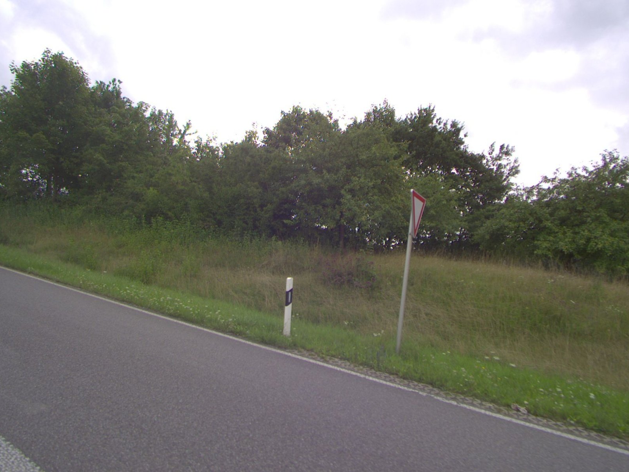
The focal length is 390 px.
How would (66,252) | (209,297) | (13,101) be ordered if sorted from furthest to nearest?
(13,101), (66,252), (209,297)

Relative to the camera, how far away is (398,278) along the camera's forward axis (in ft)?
39.3

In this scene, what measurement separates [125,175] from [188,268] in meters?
10.5

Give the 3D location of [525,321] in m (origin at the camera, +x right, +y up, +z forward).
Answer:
(5.34, -2.08, 9.90)

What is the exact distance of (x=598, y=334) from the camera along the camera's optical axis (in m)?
9.62

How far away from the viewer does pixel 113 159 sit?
22.6 metres

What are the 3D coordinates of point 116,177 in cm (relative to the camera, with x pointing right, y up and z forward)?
(-1141, 321, 2219)

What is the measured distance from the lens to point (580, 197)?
17750 millimetres

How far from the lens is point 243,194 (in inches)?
642

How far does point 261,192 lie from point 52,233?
11.4 meters

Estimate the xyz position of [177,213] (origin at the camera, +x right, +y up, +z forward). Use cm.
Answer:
(-667, 103, 1869)

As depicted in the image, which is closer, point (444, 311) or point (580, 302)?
point (444, 311)

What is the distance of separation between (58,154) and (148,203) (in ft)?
28.8

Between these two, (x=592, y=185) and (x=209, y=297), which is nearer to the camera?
(x=209, y=297)

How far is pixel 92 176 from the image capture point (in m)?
22.4

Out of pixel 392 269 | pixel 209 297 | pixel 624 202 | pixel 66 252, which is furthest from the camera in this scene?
pixel 624 202

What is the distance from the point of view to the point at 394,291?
11.2m

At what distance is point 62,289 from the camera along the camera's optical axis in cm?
839

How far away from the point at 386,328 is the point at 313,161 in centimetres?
852

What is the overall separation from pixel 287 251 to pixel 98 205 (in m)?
12.2

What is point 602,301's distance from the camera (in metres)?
11.2

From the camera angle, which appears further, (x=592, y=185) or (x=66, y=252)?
(x=592, y=185)

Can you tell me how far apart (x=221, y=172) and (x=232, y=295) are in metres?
9.26
